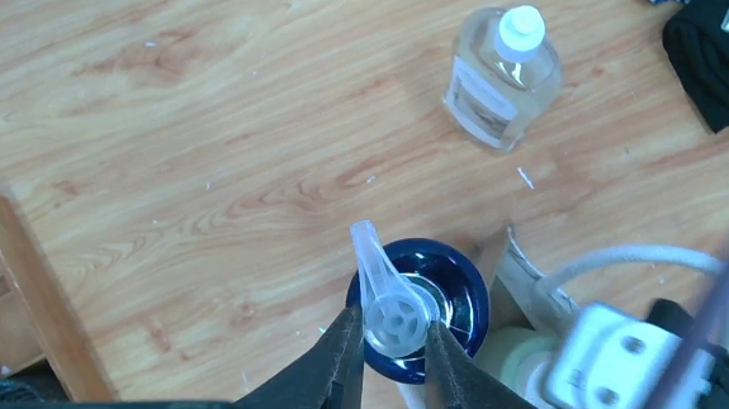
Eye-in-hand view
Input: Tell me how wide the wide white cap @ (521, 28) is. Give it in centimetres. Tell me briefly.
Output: The wide white cap @ (521, 28) is approximately 3.0 centimetres in width.
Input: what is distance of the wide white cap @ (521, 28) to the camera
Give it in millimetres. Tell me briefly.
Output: The wide white cap @ (521, 28) appears at a camera distance of 315 millimetres.
